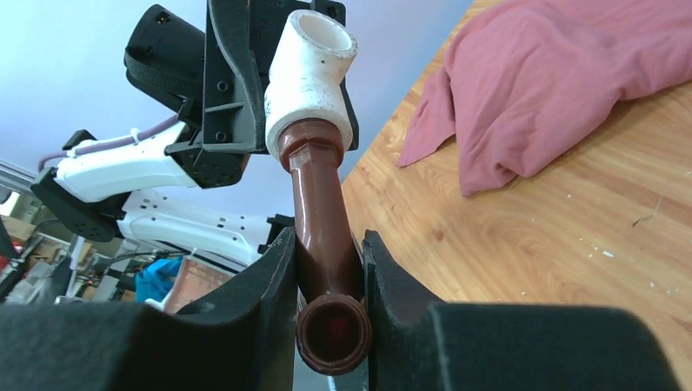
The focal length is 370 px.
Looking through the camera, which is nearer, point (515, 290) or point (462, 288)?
point (515, 290)

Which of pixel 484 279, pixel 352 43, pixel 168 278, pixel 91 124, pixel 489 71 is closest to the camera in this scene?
pixel 352 43

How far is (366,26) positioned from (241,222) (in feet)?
1.510

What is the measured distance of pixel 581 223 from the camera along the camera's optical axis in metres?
0.329

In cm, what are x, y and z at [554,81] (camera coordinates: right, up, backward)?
(22.3, 12.2, -39.2)

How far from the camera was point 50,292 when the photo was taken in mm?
629

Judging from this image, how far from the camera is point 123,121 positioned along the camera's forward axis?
71.1 centimetres

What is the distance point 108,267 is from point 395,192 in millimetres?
642

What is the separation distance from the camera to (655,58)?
1.005 ft

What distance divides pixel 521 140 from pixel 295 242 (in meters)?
0.346

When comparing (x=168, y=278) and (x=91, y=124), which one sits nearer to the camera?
(x=91, y=124)

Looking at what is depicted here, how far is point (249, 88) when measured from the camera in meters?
0.181

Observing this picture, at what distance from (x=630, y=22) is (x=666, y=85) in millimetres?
116

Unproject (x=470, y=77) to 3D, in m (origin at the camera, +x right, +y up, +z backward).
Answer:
(0.171, 0.162, -0.506)

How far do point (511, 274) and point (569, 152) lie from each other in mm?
137

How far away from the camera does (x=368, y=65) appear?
0.756 m

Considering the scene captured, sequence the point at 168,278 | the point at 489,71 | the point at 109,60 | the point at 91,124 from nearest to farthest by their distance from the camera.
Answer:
the point at 489,71 < the point at 109,60 < the point at 91,124 < the point at 168,278

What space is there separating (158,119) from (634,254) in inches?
29.69

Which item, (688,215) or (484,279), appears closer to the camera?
(688,215)

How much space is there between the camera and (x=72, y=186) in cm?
42.9

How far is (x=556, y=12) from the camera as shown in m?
0.458

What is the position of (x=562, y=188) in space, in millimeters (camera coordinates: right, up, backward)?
(212, 6, -360)

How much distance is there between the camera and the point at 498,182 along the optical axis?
415 mm
